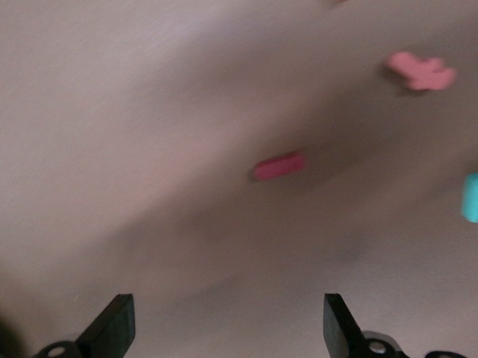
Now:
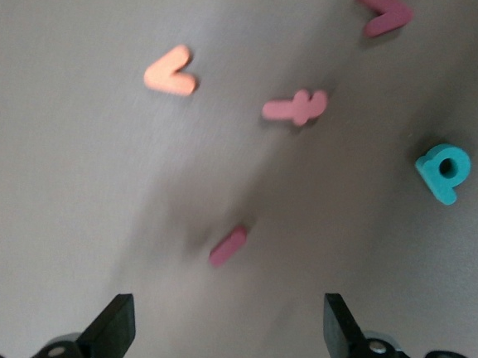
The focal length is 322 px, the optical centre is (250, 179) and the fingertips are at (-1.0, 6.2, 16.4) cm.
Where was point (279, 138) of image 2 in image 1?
[385, 91]
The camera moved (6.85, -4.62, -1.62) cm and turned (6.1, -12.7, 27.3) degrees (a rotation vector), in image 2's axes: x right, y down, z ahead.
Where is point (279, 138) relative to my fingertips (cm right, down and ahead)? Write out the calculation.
In image 1: (385, 91)
Lens distortion: small
With the camera's turn undone = (385, 91) rotated by (-6.1, 12.7, -27.3) degrees = (415, 46)
Disparity in x = 415 - 279 = 136 px
Pixels from centre = 415 - 250 = 165 px
Depth = (focal length · move right - pixels from centre · move ahead) / disparity = (322 · 6.85 - 165 · (-1.62)) / 136 = (2205.7 - (-267.3)) / 136 = 2473 / 136 = 18.2 cm
Right of the camera = (x - centre x) · depth / focal length = (279 - 250) · 18.2 / 322 = 1.6 cm
Down from the camera = (y - centre y) · depth / focal length = (138 - 179) · 18.2 / 322 = -2.3 cm
Offset = (right, down, depth) - fingertips = (1.6, -2.3, 18.2) - (-1.0, 6.2, 16.4) = (2.6, -8.5, 1.8) cm
Between the fingers? no
